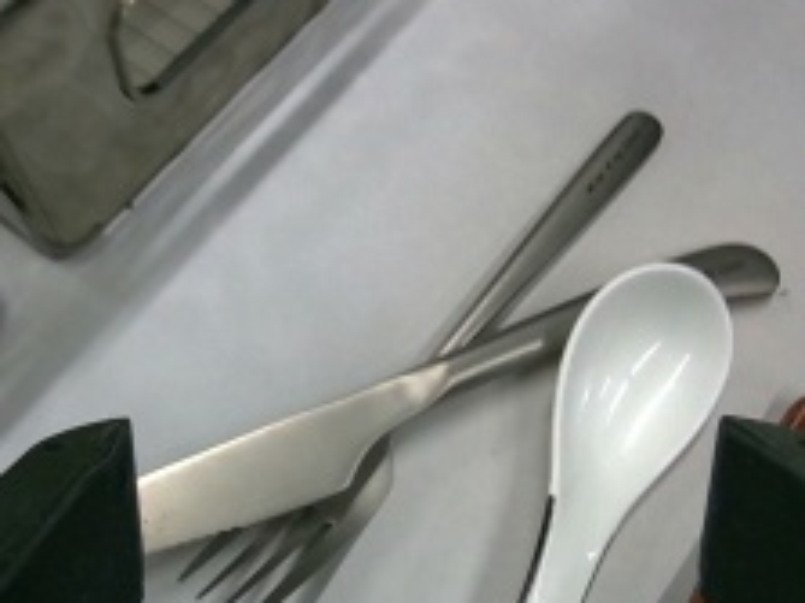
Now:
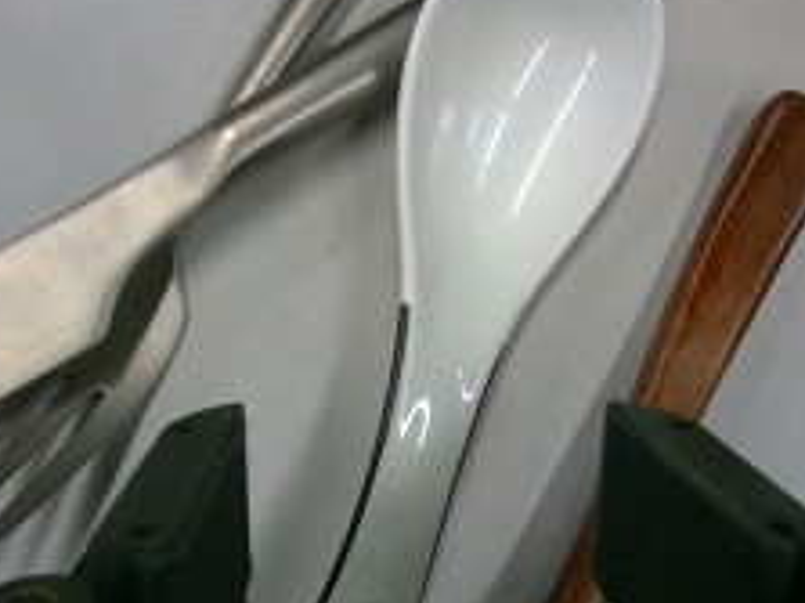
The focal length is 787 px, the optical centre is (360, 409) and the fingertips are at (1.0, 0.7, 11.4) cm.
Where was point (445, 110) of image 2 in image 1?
[589, 372]
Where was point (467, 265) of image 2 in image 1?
[594, 476]
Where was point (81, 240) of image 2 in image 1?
[343, 417]
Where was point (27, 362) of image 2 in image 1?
[298, 492]
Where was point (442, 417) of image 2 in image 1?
[569, 575]
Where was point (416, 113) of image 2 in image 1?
[572, 370]
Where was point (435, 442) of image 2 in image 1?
[564, 593]
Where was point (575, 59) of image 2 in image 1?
[676, 355]
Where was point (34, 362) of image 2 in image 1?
[303, 493]
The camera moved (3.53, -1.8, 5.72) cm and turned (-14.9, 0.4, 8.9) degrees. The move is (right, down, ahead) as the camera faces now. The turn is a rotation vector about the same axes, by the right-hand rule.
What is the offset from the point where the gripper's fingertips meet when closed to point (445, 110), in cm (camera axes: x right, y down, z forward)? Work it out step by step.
In image 1: (589, 372)
Lens distortion: small
With the camera's turn undone = (589, 372) rotated by (14.9, -0.4, -8.9) degrees = (570, 123)
Parallax in x = 570 - 445 = 125 px
Pixels from centre = 570 - 360 = 210 px
Depth = (focal length × move right - pixels from centre × move ahead) / parallax = (787 × 3.53 - 210 × 5.72) / 125 = (2778.11 - 1201.2) / 125 = 1576.91 / 125 = 12.6 cm
Right of the camera = (x - centre x) × depth / focal length = (445 - 360) × 12.6 / 787 = 1.4 cm
Down from the camera = (y - centre y) × depth / focal length = (110 - 409) × 12.6 / 787 = -4.8 cm
Offset = (right, down, depth) - fingertips = (1.4, -4.8, 12.6) - (1.0, 0.7, 11.4) = (0.4, -5.5, 1.2) cm
Between the fingers? no
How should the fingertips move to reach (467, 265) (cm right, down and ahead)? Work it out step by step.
In image 1: (594, 476)
Lens distortion: small
With the camera's turn undone = (594, 476) rotated by (14.9, -0.4, -8.9) degrees = (584, 233)
Parallax in x = 584 - 467 = 117 px
Pixels from centre = 584 - 360 = 224 px
Depth = (focal length × move right - pixels from centre × move ahead) / parallax = (787 × 3.53 - 224 × 5.72) / 117 = (2778.11 - 1281.28) / 117 = 1496.83 / 117 = 12.8 cm
Right of the camera = (x - centre x) × depth / focal length = (467 - 360) × 12.8 / 787 = 1.7 cm
Down from the camera = (y - centre y) × depth / focal length = (265 - 409) × 12.8 / 787 = -2.3 cm
Offset = (right, down, depth) - fingertips = (1.7, -2.3, 12.8) - (1.0, 0.7, 11.4) = (0.7, -3.0, 1.4) cm
Between the fingers? no
